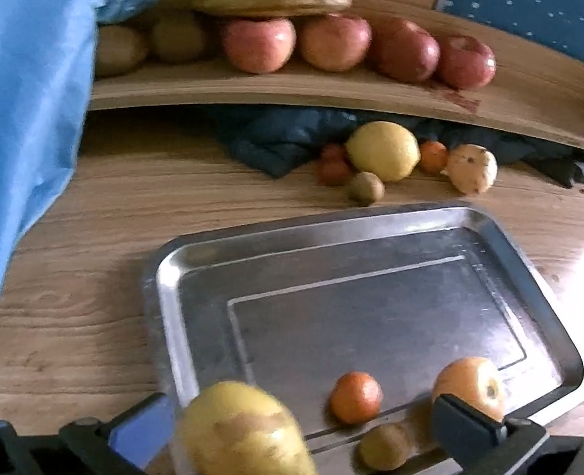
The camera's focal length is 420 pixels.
[INFO] straight-line distance the surface at [545, 213] to the surface at [269, 86]: 31.6cm
[INFO] the surface at [492, 384] depth (from camera): 20.3cm
[INFO] the surface at [269, 86] observed depth: 34.2cm
